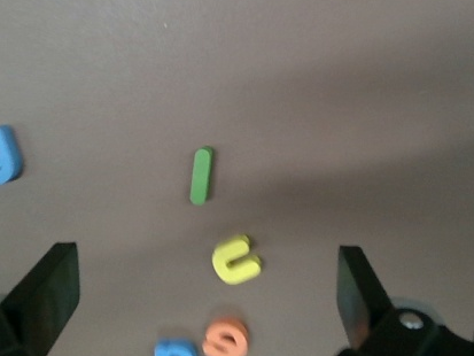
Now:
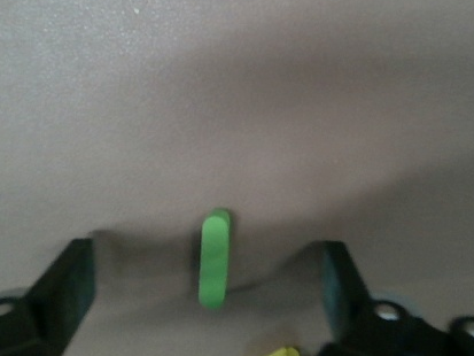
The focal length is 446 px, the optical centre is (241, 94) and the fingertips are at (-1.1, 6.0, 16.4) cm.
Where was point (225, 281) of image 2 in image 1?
[207, 188]
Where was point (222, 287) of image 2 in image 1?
[204, 192]
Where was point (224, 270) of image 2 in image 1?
[206, 182]
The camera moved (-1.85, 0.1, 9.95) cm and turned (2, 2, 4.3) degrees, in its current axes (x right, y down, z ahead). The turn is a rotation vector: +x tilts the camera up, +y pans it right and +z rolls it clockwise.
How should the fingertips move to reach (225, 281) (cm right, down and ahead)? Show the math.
In image 1: (207, 188)
Lens distortion: small
Without the rotation = (207, 188) rotated by (-2, -2, -4.3) degrees = (199, 208)
Shift in y = 208 − 281 = -73 px
Pixels from centre = 208 − 94 = 114 px
Depth = (focal length × move down − pixels from centre × move ahead) / shift = (446 × 0.1 − 114 × 9.95) / (-73) = (44.6 − 1134.3) / (-73) = -1089.7 / (-73) = 14.9 cm
Right of the camera = (x − centre x) × depth / focal length = (225 − 241) × 14.9 / 446 = -0.5 cm
Down from the camera = (y − centre y) × depth / focal length = (281 − 94) × 14.9 / 446 = 6.2 cm
From the fingertips = (right, down, depth) − fingertips = (-0.5, 6.2, 14.9) − (-1.1, 6.0, 16.4) = (0.6, 0.2, -1.5) cm
Between the fingers? yes
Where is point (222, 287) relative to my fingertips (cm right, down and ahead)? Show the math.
In image 1: (204, 192)
Lens distortion: small
Without the rotation = (204, 192) rotated by (-2, -2, -4.3) degrees = (196, 212)
Shift in y = 212 − 287 = -75 px
Pixels from centre = 212 − 94 = 118 px
Depth = (focal length × move down − pixels from centre × move ahead) / shift = (446 × 0.1 − 118 × 9.95) / (-75) = (44.6 − 1174.1) / (-75) = -1129.5 / (-75) = 15.1 cm
Right of the camera = (x − centre x) × depth / focal length = (222 − 241) × 15.1 / 446 = -0.6 cm
Down from the camera = (y − centre y) × depth / focal length = (287 − 94) × 15.1 / 446 = 6.5 cm
From the fingertips = (right, down, depth) − fingertips = (-0.6, 6.5, 15.1) − (-1.1, 6.0, 16.4) = (0.5, 0.5, -1.3) cm
Between the fingers? yes
